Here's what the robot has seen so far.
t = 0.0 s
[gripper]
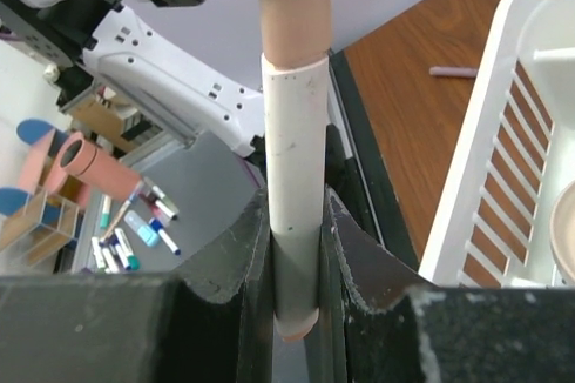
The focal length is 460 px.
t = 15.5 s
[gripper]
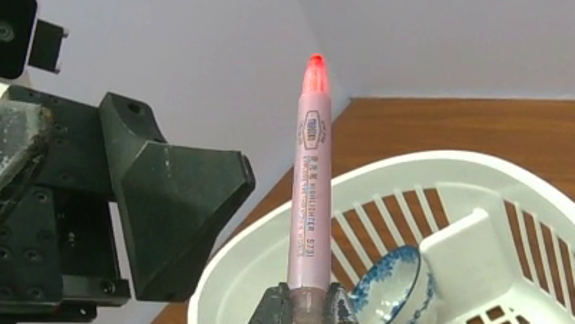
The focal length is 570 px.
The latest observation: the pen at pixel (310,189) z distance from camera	15.6 cm
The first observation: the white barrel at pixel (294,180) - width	1.2 cm
